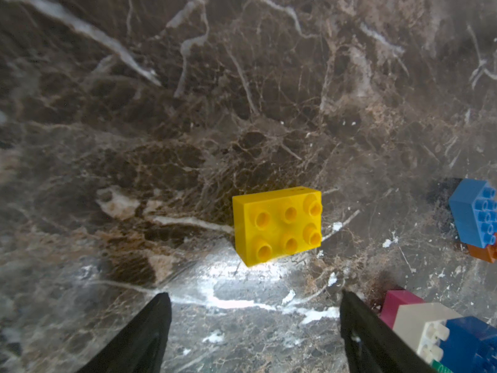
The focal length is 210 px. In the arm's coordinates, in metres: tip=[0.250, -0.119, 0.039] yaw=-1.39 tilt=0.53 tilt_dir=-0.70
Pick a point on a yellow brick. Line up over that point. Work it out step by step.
Yellow brick: pixel (279, 216)
Where the gripper would land: (232, 269)
Gap right in the image ≈ 0.019 m
Gap up in the image ≈ 0.033 m
Image right, in the arm's axes = (cos(yaw), sin(yaw)) = (cos(-1.39), sin(-1.39)) = (0.180, -0.984)
Image up, in the arm's axes = (-sin(yaw), cos(yaw)) = (0.984, 0.180)
Move = gap right × image right + gap up × image up = 0.019 × (0.180, -0.984) + 0.033 × (0.984, 0.180) = (0.036, -0.013) m
Target = tip + move = (0.250, -0.119) + (0.036, -0.013) = (0.286, -0.132) m
Length of the move = √(0.036² + (-0.013)²) = 0.038 m
Already lined up (within 0.02 m)? 0.038 ≥ 0.02, so no
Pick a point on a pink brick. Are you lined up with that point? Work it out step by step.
Pink brick: pixel (397, 297)
Where the gripper would land: (232, 269)
Gap right in the image ≈ 0.147 m
Gap up in the image ≈ -0.053 m
Image right, in the arm's axes = (cos(yaw), sin(yaw)) = (cos(-1.39), sin(-1.39)) = (0.180, -0.984)
Image up, in the arm's axes = (-sin(yaw), cos(yaw)) = (0.984, 0.180)
Move = gap right × image right + gap up × image up = 0.147 × (0.180, -0.984) + (-0.053) × (0.984, 0.180) = (-0.026, -0.154) m
Target = tip + move = (0.250, -0.119) + (-0.026, -0.154) = (0.224, -0.273) m
Length of the move = √((-0.026)² + (-0.154)²) = 0.156 m
Lined up (within 0.02 m)? 0.156 ≥ 0.02, so no
